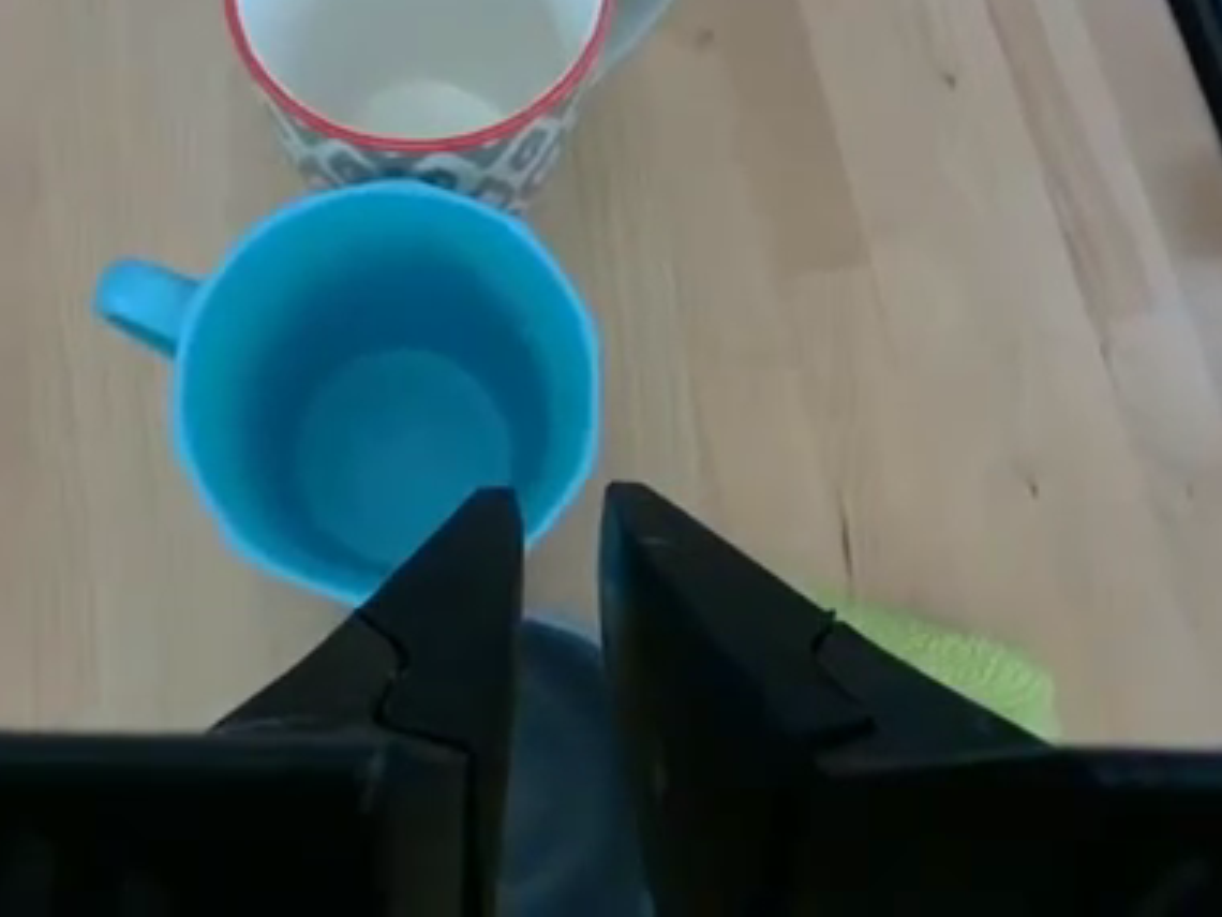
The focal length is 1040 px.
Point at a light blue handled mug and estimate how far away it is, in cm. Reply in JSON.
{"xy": [381, 342], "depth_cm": 29.6}
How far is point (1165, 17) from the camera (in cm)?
51.9
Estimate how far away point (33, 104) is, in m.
0.49
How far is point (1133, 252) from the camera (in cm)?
48.3
